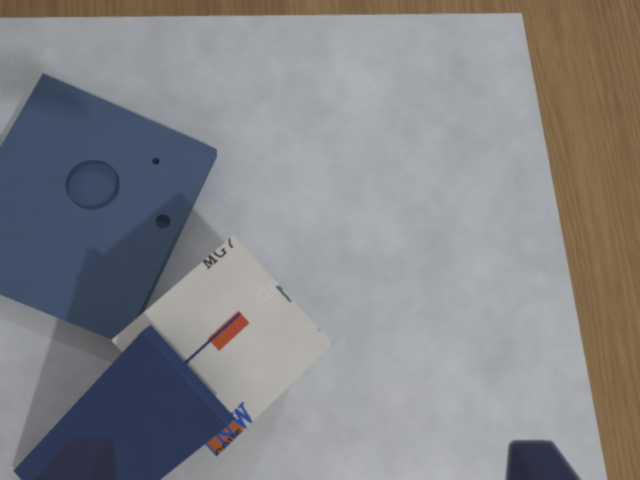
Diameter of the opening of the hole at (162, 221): 12 millimeters
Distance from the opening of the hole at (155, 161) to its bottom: 7 millimeters
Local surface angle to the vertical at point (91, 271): 90°
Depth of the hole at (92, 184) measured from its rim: 10 millimeters
